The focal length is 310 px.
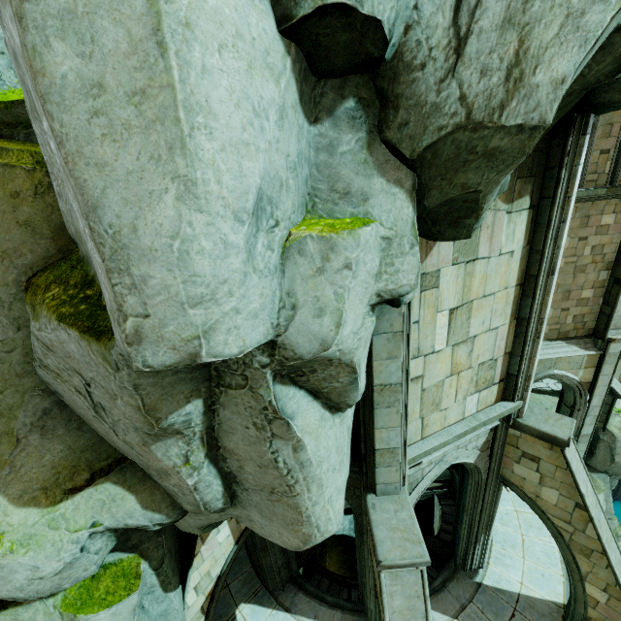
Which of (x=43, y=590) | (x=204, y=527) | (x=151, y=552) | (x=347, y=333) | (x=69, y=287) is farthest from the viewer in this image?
(x=151, y=552)

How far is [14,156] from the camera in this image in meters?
4.44

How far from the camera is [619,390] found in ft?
39.8

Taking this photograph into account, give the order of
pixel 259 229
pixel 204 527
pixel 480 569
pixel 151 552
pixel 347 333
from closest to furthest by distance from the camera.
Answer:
pixel 259 229 < pixel 347 333 < pixel 204 527 < pixel 151 552 < pixel 480 569

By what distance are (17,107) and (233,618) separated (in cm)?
1418

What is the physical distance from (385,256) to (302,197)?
1.02 m

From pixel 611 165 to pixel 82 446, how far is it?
564 inches

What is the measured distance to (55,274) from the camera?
3.72 meters

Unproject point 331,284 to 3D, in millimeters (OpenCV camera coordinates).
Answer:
(190, -234, 2824)

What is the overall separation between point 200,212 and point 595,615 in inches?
523

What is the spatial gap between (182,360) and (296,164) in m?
1.87

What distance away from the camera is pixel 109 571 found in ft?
17.9

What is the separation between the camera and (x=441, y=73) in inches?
101

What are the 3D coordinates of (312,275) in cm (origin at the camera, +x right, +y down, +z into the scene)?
(2, -32, 277)

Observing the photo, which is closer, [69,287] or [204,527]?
[69,287]

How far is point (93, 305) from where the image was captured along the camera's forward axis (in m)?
3.28

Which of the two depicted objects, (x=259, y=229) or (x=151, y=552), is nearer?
(x=259, y=229)

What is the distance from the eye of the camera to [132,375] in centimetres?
285

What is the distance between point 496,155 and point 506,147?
0.34 ft

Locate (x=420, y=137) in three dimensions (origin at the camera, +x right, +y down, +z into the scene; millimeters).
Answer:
(975, -1534, 2750)

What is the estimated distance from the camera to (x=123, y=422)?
3.65 metres

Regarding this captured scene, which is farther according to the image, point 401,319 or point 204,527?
point 204,527

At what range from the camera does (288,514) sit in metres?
4.21
